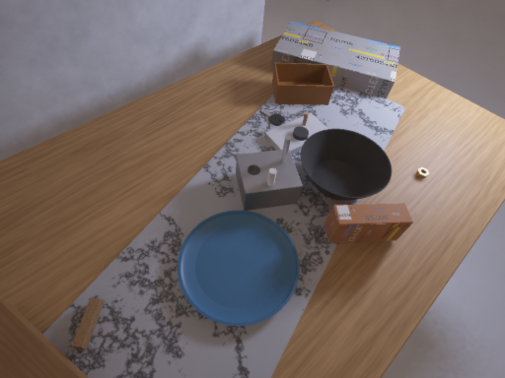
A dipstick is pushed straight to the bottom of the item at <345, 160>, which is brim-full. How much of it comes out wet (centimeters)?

4.5

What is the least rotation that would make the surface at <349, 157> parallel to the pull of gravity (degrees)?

33

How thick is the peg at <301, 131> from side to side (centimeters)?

2.7

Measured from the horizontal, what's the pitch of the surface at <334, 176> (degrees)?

0

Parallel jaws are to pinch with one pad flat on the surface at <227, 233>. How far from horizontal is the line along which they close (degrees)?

90

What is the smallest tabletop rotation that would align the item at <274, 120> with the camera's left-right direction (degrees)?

44

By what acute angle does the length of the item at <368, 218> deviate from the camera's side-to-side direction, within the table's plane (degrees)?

4

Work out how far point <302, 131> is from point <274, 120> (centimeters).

6.4

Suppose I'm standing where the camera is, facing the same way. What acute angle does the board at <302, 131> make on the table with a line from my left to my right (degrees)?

33

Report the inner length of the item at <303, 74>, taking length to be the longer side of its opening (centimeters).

10.1

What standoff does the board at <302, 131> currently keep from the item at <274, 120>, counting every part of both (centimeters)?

1.1

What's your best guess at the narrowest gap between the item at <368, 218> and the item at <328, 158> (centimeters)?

1.3

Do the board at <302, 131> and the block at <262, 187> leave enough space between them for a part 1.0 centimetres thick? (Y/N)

Y.

